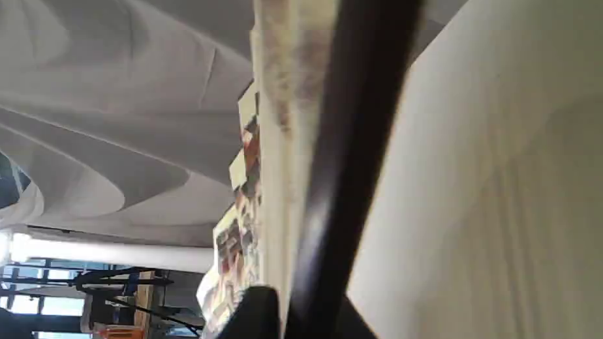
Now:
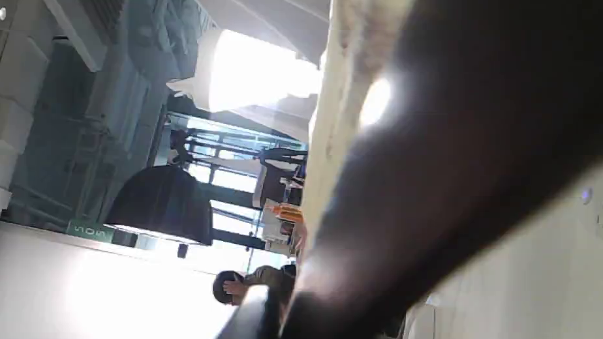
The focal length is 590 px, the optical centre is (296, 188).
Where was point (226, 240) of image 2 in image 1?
out of view
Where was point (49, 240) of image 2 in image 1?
out of view
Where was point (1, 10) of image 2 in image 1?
out of view
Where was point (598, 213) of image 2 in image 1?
hidden
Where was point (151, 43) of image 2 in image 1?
out of view
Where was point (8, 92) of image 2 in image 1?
out of view
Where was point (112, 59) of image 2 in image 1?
out of view
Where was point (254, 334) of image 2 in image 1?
on the gripper
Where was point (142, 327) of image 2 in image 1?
out of view
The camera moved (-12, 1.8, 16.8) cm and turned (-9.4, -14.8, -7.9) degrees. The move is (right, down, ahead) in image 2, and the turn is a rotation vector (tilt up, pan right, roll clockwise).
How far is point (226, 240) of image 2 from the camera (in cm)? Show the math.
Same point in image 1: out of view, so can't triangulate
Depth ≈ 448.8 cm
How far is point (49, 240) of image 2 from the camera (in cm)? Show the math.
Same point in image 1: out of view, so can't triangulate
Depth ≈ 411.9 cm
